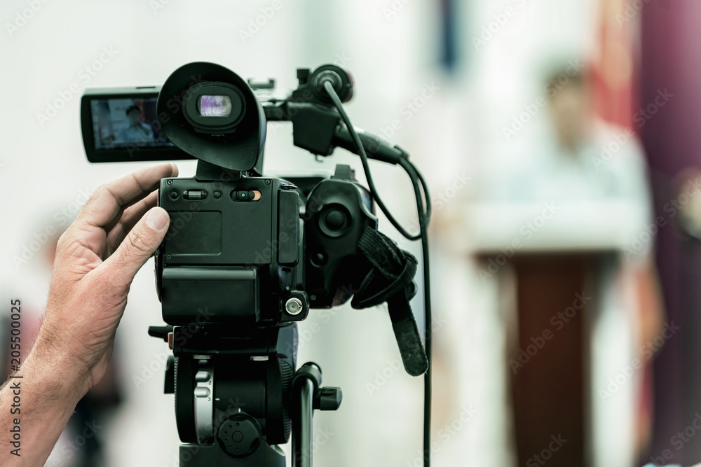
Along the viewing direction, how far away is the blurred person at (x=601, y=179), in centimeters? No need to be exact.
212
